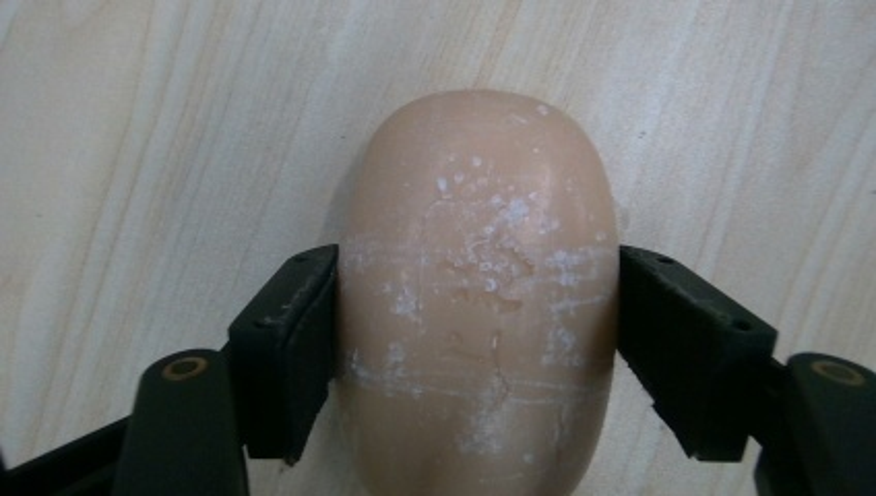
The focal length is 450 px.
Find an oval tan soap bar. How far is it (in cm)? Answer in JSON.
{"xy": [478, 267], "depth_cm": 7.3}
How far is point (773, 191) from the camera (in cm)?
11.1
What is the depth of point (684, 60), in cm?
11.0
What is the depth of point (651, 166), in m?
0.111
